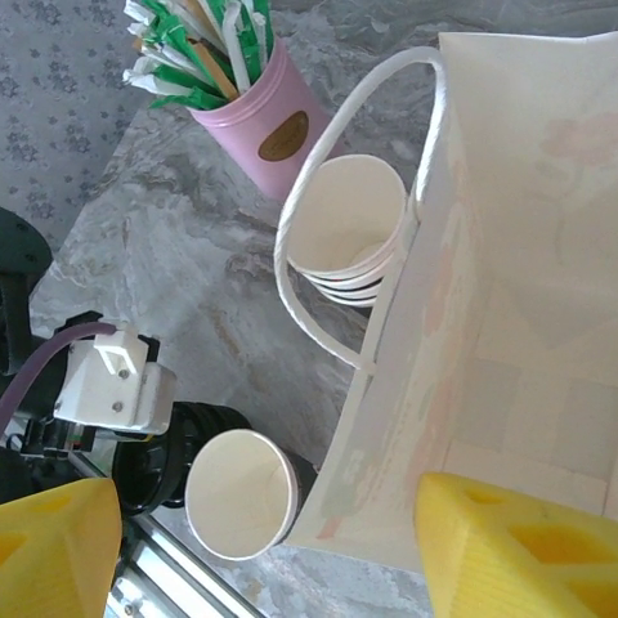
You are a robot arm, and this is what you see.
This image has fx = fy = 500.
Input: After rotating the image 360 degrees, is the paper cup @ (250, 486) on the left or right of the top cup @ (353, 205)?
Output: Left.
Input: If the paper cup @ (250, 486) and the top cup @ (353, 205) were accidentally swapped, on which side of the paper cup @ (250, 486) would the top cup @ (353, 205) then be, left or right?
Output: Left.
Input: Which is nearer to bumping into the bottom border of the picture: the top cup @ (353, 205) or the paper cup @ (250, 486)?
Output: The paper cup.
